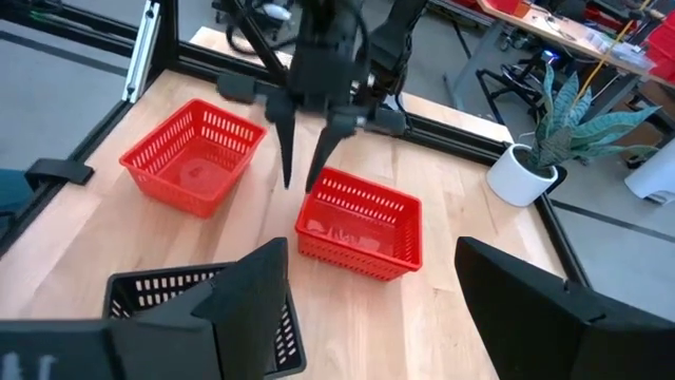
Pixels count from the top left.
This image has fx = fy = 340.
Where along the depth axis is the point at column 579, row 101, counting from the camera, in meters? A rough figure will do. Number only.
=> 0.55
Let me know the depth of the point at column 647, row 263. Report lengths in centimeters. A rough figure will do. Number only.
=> 204
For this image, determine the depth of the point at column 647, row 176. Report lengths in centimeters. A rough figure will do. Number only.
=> 258
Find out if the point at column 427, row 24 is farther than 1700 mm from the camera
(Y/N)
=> Y.
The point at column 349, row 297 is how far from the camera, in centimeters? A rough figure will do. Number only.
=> 40
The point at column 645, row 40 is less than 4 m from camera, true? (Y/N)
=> Y.
